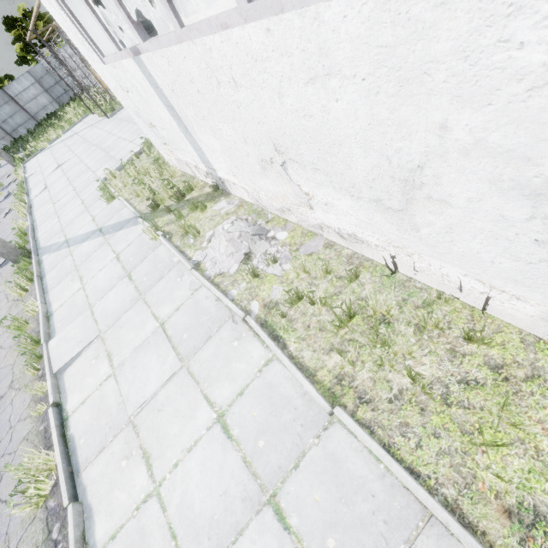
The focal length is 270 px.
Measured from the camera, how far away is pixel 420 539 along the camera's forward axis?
212cm

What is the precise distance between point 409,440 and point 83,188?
12805 mm

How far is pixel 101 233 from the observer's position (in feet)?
25.1

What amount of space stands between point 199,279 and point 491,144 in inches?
160

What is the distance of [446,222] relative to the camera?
2.30m

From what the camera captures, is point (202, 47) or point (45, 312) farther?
point (45, 312)

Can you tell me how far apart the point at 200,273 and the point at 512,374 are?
4376mm

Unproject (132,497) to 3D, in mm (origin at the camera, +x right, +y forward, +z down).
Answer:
(-1646, 3182, 2600)

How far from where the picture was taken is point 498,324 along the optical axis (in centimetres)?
272

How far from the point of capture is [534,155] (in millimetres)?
1504

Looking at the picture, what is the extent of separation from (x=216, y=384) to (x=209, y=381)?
0.42ft

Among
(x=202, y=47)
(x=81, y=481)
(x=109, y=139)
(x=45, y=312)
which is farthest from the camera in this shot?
(x=109, y=139)

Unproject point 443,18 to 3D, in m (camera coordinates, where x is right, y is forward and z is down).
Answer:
(0.83, 1.35, -1.26)

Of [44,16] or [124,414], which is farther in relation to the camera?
[44,16]

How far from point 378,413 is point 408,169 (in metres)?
2.27

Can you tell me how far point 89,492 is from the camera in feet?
11.2

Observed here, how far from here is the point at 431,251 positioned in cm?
271

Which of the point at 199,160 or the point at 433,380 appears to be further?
the point at 199,160

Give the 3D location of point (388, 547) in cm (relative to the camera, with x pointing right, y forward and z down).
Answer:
(90, 217, 216)

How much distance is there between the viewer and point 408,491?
90.6 inches

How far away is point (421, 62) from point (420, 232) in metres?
1.45

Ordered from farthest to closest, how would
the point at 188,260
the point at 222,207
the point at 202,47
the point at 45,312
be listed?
the point at 45,312, the point at 222,207, the point at 188,260, the point at 202,47

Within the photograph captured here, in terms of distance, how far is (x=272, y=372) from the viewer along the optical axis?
3361mm
